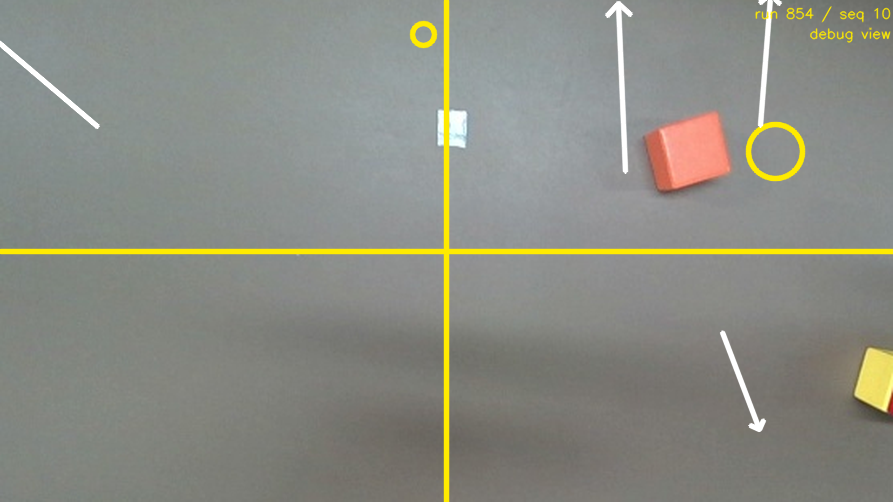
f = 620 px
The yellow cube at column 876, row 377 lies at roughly 55.7 cm from the camera.
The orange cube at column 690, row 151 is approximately 6.2 cm in width.
